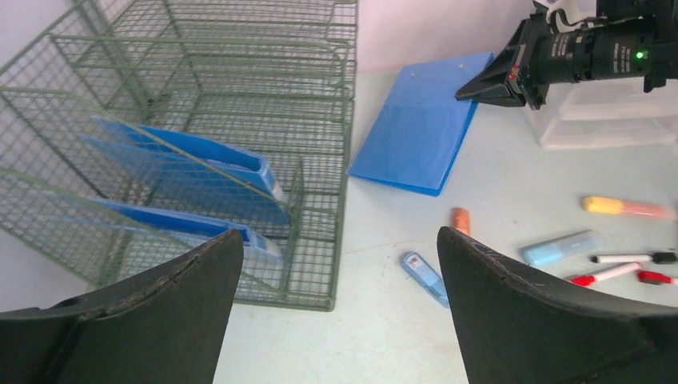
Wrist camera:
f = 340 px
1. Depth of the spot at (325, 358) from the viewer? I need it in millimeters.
392 millimeters
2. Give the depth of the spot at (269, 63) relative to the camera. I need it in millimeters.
634 millimeters
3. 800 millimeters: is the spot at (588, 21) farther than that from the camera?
No
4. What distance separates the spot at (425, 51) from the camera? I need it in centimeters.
68.8 centimeters
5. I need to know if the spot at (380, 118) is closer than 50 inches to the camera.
Yes
